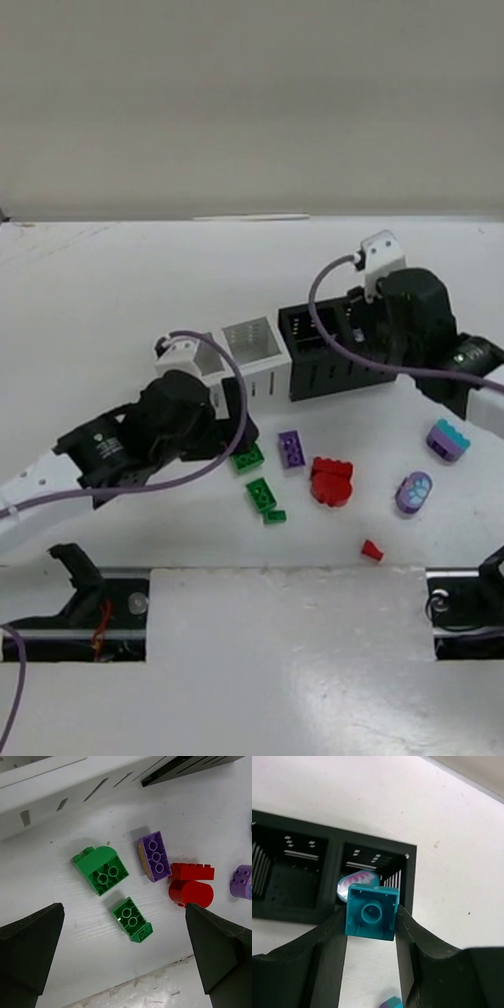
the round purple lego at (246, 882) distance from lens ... 0.345 metres
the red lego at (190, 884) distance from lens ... 0.296 metres
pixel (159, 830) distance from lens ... 0.301 metres
